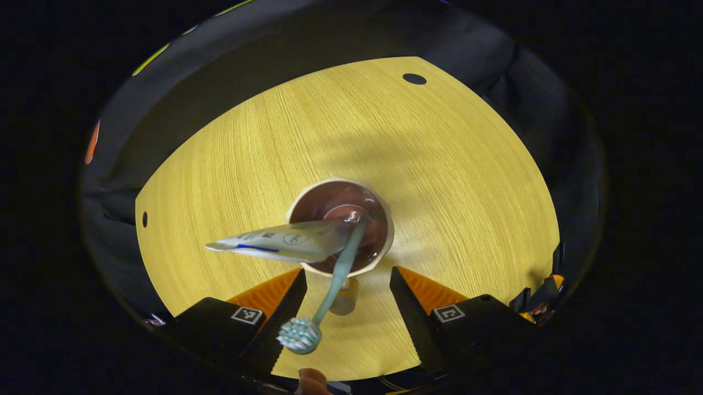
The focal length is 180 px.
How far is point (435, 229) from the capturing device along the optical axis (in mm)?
247

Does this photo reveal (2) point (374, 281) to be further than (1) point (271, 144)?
No

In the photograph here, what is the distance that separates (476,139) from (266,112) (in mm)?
463

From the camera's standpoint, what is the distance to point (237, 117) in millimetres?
327

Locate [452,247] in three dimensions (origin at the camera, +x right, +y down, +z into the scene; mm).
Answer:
(166, 83, 237)

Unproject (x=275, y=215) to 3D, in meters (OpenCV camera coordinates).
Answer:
(-0.120, 0.027, 0.270)

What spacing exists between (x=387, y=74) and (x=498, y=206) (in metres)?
0.42

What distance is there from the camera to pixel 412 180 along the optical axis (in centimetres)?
27.0

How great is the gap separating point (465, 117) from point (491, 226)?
26.9 centimetres

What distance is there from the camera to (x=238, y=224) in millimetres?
271

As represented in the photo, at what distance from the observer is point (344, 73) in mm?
317

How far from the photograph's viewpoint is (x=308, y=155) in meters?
0.29

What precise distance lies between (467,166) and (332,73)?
38.9 centimetres

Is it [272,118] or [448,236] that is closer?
[448,236]

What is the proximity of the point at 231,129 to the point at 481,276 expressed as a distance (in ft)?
2.09

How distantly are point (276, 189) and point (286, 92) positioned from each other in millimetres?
277

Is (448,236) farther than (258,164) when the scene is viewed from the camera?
No

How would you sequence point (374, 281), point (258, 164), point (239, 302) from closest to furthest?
point (239, 302) → point (374, 281) → point (258, 164)

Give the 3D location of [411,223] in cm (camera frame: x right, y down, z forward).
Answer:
(9.6, 3.9, 25.4)

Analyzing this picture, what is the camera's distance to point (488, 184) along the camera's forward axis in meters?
0.26

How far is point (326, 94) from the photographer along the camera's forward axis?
312 millimetres

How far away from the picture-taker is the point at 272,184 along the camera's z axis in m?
0.28

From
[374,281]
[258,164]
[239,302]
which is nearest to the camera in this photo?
[239,302]
